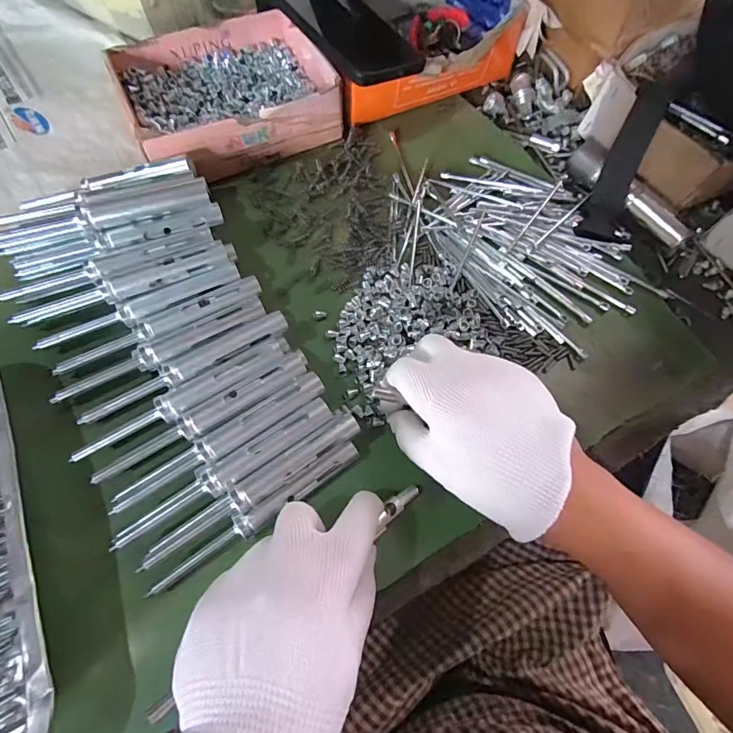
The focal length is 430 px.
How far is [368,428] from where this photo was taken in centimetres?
30.6

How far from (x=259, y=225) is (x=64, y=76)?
27.3 centimetres

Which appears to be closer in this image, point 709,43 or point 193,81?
point 709,43

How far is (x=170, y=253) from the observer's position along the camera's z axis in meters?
0.305

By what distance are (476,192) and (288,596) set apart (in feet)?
1.125

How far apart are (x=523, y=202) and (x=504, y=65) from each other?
180 mm

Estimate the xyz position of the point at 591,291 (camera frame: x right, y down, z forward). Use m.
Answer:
(0.185, -0.062, 0.350)

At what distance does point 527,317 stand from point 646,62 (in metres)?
0.263

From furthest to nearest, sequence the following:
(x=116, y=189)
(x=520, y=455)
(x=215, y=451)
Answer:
1. (x=116, y=189)
2. (x=215, y=451)
3. (x=520, y=455)

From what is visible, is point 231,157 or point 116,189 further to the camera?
point 231,157

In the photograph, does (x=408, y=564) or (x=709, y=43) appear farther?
(x=709, y=43)

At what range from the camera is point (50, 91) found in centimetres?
41.2

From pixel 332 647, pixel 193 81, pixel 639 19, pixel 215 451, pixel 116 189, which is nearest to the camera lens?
pixel 332 647

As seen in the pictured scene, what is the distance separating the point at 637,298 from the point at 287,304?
0.283 meters

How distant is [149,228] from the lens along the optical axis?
313 millimetres

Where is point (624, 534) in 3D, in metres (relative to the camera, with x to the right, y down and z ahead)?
(0.128, 0.083, 0.212)

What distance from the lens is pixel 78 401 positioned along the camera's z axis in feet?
1.026

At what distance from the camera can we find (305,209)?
371mm

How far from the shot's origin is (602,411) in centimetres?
31.8

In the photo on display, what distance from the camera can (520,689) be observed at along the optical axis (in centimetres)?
35.4

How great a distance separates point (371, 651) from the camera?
0.384 m

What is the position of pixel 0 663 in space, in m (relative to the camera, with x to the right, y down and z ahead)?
(-0.207, 0.168, 0.243)

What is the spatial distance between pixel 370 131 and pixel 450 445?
1.063 ft
